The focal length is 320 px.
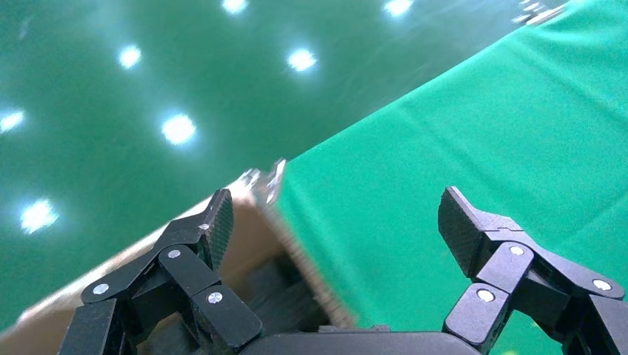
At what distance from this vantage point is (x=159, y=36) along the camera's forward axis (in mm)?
677

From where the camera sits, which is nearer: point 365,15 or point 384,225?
point 384,225

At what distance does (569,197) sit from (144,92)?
74.1 centimetres

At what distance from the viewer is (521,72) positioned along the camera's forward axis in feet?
1.88

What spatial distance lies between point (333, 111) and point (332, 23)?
0.735ft

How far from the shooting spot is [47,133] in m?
0.58

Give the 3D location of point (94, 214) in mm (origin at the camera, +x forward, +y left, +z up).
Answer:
(506, 349, -53)

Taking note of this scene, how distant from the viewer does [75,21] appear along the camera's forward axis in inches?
28.47

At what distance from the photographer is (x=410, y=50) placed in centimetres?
61.6

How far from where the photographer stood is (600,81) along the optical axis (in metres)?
0.55

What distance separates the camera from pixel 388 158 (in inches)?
20.49

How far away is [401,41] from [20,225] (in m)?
0.73

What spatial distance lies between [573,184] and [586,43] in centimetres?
30.8

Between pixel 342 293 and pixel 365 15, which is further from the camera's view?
pixel 365 15

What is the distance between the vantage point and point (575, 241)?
443 mm

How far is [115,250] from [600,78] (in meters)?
0.85

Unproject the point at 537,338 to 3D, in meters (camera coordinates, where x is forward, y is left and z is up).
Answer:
(0.400, -0.279, -0.197)

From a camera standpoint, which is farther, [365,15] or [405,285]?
[365,15]

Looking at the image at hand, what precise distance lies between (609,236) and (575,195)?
0.218 feet

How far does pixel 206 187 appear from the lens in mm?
515

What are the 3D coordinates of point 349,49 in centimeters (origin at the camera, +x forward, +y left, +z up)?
(62.6, -6.8, 25.7)
